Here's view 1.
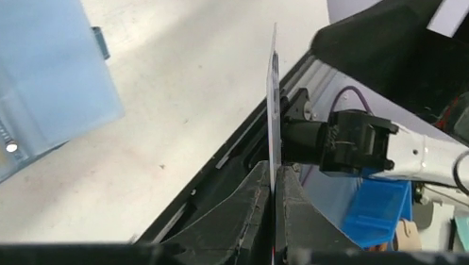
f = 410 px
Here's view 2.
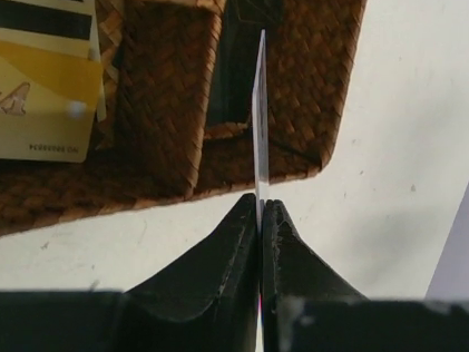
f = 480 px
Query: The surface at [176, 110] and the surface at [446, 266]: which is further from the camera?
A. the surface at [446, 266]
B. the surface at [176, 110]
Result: A.
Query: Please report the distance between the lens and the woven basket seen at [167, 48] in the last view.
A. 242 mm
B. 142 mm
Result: A.
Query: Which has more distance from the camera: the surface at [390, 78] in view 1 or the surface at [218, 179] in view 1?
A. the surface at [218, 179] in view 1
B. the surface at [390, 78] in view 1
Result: A.
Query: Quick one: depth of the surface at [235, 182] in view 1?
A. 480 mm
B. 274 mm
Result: A.
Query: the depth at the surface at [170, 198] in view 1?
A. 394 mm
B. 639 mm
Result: A.
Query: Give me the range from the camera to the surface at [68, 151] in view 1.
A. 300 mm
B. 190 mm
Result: A.
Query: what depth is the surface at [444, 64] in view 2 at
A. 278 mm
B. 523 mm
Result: B.
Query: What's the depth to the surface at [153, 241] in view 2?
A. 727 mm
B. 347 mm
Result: B.
